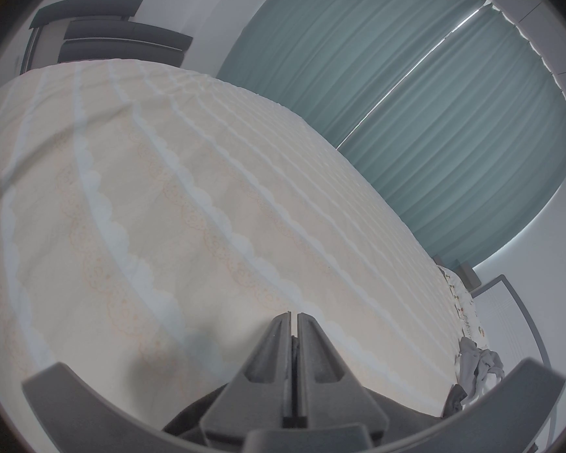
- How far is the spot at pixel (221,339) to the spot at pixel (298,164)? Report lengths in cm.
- 34.1 cm
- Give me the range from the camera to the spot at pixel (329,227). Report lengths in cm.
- 25.6 cm
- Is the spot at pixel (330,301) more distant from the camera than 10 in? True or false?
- false
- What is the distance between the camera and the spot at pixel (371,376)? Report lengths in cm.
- 12.1 cm
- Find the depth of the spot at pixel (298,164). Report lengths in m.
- 0.354 m
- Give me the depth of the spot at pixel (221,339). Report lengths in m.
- 0.087 m
